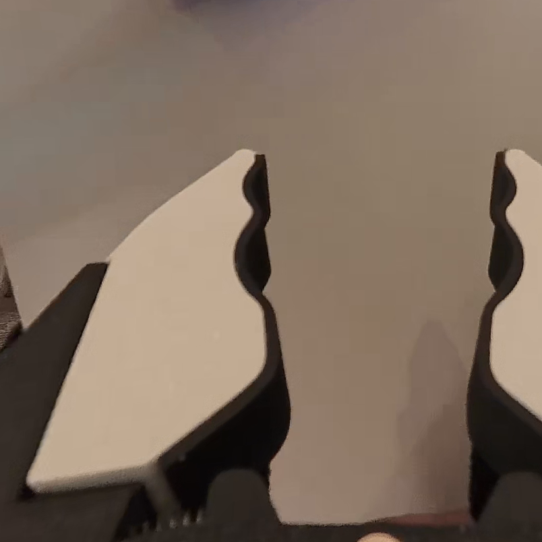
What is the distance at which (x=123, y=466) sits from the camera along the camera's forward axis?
70 mm

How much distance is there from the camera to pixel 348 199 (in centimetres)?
25.3

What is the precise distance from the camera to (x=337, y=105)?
290 mm

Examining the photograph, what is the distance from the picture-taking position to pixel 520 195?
0.322 ft

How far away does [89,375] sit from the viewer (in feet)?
0.264

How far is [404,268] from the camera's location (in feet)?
0.724

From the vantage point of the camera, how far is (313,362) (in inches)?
8.60

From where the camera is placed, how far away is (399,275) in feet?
0.722
